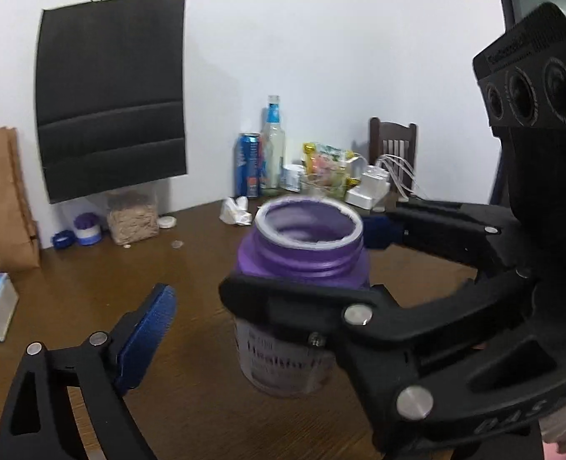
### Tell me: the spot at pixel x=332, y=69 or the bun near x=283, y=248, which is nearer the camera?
I can't see the bun here.

### how much further is the spot at pixel x=395, y=33 than the spot at pixel x=319, y=406 from the cam
(in meters)
0.652 metres

### Depth reading at the spot at pixel x=199, y=305 in meters?
0.319 metres

